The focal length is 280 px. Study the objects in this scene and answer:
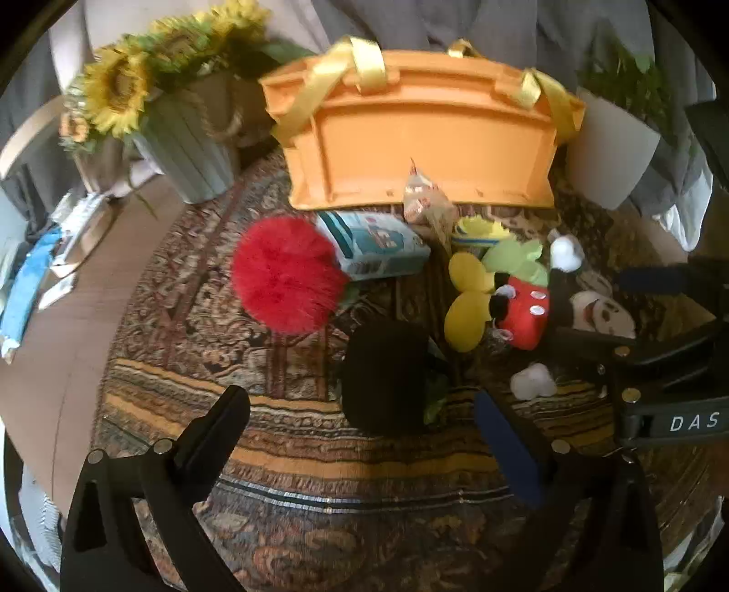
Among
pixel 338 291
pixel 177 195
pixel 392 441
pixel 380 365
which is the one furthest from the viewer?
pixel 177 195

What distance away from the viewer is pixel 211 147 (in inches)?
10.19

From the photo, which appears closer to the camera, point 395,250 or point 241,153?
point 395,250

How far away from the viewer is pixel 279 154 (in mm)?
361

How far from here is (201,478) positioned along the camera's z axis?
0.064 meters

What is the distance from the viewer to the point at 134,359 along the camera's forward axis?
19.0cm

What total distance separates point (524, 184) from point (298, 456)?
32.1cm

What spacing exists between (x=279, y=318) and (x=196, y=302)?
0.111m

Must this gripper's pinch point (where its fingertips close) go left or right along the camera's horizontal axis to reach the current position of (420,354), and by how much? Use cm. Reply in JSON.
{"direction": "right", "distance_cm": 2.7}

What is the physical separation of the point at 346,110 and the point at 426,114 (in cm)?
6.6

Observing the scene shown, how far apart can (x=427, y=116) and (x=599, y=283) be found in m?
0.210

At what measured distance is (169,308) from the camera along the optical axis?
8.61 inches

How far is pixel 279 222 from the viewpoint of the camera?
0.160 meters

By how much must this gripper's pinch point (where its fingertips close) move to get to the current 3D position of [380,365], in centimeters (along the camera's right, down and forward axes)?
(0.9, -1.0, -1.0)

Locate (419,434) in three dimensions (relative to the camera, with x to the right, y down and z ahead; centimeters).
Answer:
(3.4, 7.4, 15.2)

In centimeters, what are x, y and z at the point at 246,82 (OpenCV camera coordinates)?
(-17.3, -34.1, 29.0)

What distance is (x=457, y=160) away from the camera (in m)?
0.225

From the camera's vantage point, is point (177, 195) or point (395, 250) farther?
point (177, 195)

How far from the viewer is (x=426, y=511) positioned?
0.125 meters

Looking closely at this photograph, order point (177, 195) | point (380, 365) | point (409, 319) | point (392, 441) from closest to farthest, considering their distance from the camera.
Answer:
point (380, 365) < point (392, 441) < point (409, 319) < point (177, 195)

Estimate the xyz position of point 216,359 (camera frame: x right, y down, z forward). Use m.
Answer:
(-0.108, 0.038, 0.187)

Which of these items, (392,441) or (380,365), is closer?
(380,365)

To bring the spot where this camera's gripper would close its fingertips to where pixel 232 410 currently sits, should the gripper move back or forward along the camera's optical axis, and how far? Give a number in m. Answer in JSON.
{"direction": "back", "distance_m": 0.041}

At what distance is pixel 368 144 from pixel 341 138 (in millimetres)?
24

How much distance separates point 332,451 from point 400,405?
6.4 centimetres

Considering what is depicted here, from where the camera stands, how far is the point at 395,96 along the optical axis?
0.168 m

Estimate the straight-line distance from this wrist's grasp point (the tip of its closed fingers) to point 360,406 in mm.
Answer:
13
